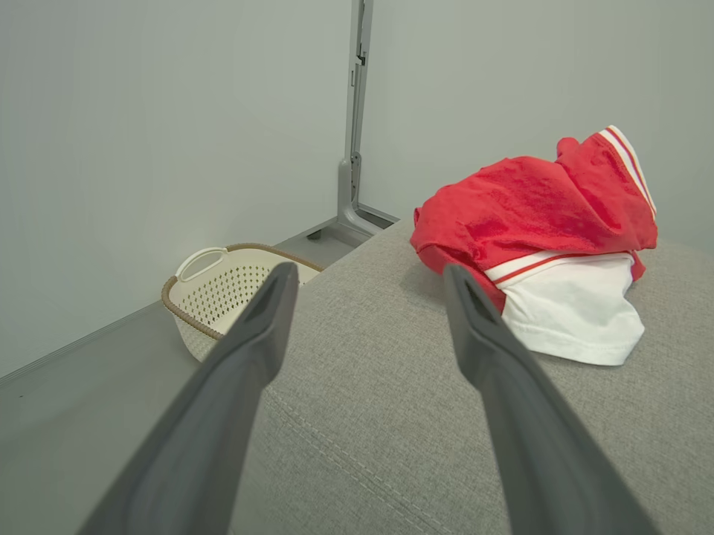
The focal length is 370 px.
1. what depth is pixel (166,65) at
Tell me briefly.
The depth at pixel (166,65) is 20.7 inches.
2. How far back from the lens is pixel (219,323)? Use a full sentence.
In this image, the depth of pixel (219,323) is roughly 29.2 inches.
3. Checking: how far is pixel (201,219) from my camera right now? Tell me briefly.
Pixel (201,219) has a depth from the camera of 26.6 inches.
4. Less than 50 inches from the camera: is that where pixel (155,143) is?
Yes.
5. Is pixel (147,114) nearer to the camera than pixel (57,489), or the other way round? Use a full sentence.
Weighing pixel (57,489) against pixel (147,114) for camera distance, the nearer is pixel (57,489).
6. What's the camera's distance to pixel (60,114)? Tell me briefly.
The depth at pixel (60,114) is 17.6 inches.
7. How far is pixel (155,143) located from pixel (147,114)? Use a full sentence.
A straight line from pixel (155,143) to pixel (147,114) would be 1.8 inches long.
